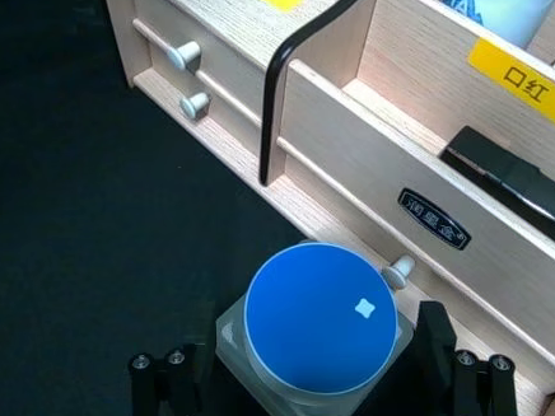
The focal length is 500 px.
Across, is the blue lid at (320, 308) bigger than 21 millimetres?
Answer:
Yep
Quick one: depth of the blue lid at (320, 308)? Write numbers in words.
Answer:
One hundred seventy-four millimetres
